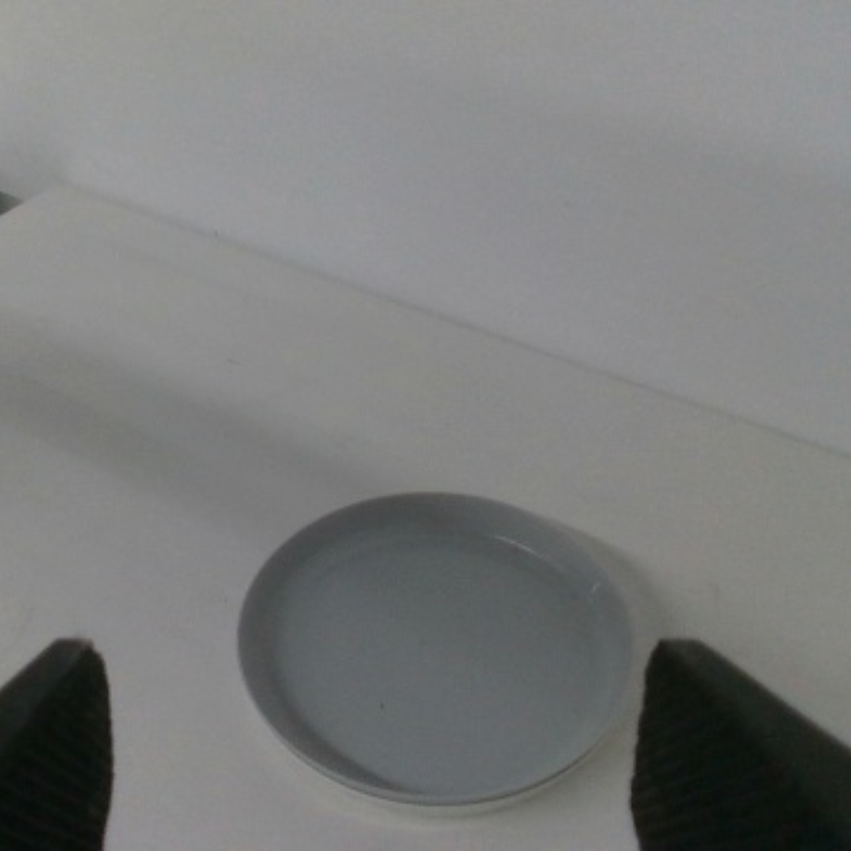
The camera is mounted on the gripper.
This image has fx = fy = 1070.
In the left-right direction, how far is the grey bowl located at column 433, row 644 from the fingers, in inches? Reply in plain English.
The side-to-side move that centers the gripper on the grey bowl located at column 433, row 644 is 1.8 in right.
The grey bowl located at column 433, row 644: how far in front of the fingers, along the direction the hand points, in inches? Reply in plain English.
Along the gripper's pointing direction, the grey bowl located at column 433, row 644 lies ahead of the fingertips by 13.6 in.
